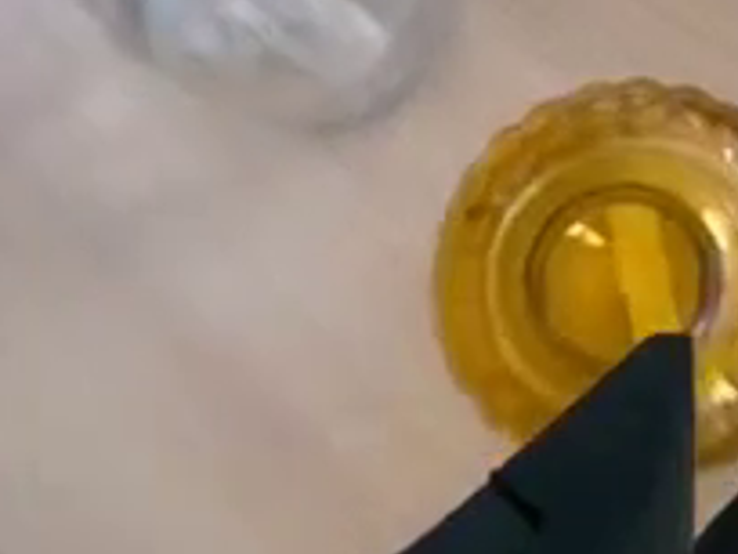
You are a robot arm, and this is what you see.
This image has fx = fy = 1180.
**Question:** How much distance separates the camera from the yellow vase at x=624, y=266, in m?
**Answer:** 0.165 metres, roughly.

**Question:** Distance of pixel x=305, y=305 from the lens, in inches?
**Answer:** Looks like 10.3 inches.

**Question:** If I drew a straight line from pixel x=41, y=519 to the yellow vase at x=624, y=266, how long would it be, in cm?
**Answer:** Close to 15.8 centimetres.

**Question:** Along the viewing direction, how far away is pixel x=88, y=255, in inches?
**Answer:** It's about 10.8 inches away.

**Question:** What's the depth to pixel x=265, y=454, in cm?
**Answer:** Approximately 26.3 centimetres.

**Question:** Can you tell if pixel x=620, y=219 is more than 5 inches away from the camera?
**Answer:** Yes.

